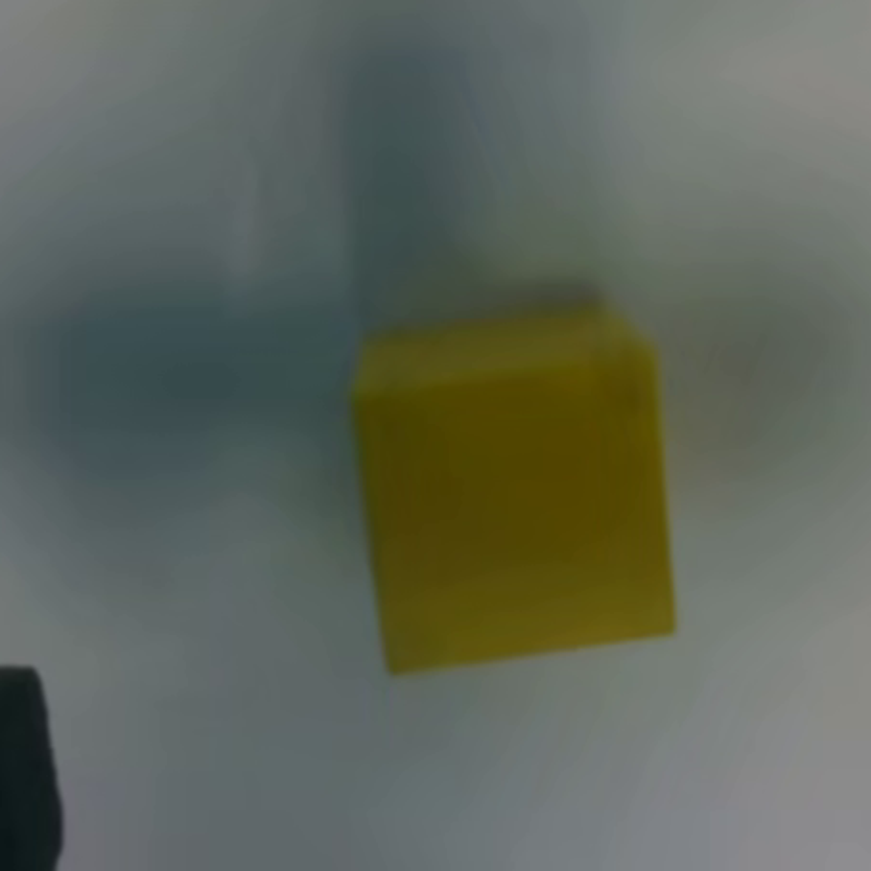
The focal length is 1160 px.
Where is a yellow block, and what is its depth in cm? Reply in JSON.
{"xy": [513, 459], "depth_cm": 17.3}
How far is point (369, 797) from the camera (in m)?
0.226
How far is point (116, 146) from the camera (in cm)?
20.0
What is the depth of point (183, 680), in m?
0.220
